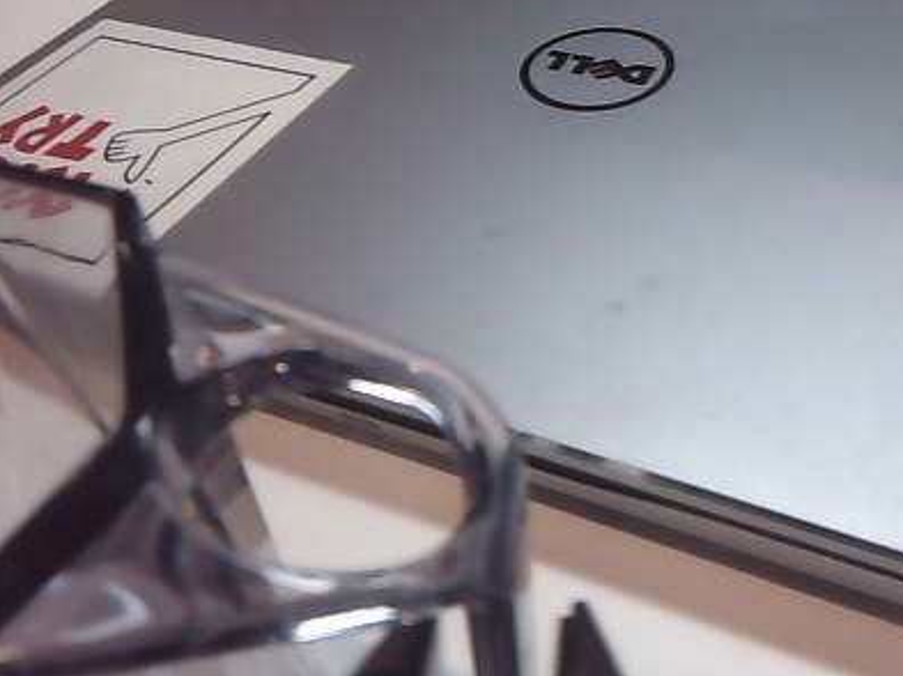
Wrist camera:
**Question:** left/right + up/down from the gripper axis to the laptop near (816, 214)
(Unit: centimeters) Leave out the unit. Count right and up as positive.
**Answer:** [5.2, -2.9]

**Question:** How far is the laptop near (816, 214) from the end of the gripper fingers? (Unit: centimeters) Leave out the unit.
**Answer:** 14.1

